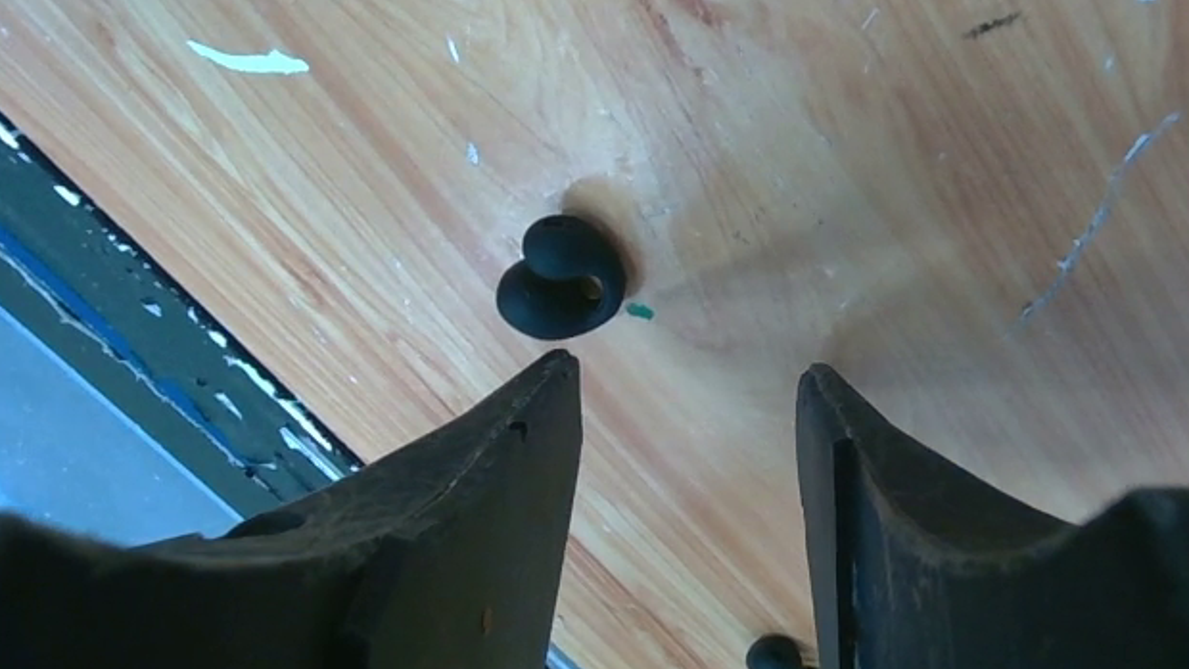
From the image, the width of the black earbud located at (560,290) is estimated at 2.0 cm.
